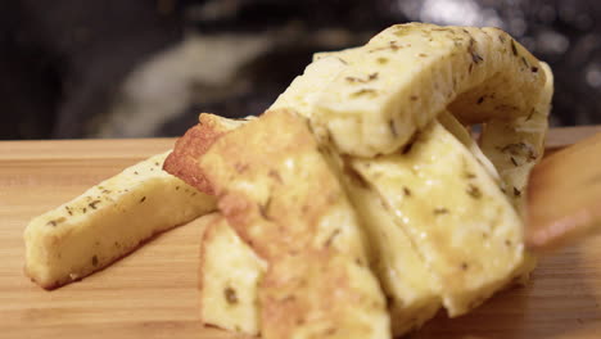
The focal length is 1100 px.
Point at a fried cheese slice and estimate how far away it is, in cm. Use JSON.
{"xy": [420, 85], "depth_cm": 25.6}
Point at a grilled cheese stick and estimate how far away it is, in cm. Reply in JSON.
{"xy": [450, 217], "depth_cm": 24.8}
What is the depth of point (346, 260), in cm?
23.9
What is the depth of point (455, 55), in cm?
26.6
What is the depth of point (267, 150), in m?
0.25
